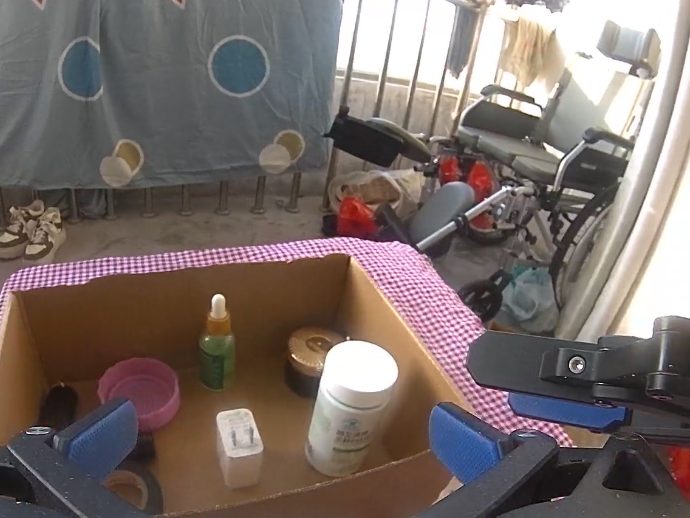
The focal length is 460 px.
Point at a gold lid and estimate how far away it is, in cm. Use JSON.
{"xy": [310, 362], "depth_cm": 38.0}
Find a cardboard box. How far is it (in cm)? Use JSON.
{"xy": [378, 303], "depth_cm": 36.1}
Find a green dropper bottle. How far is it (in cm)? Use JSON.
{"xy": [216, 348], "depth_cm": 36.4}
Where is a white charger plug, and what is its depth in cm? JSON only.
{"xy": [239, 446], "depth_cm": 29.8}
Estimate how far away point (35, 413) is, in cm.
31.9
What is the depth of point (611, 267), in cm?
97.9
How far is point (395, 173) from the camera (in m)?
1.610
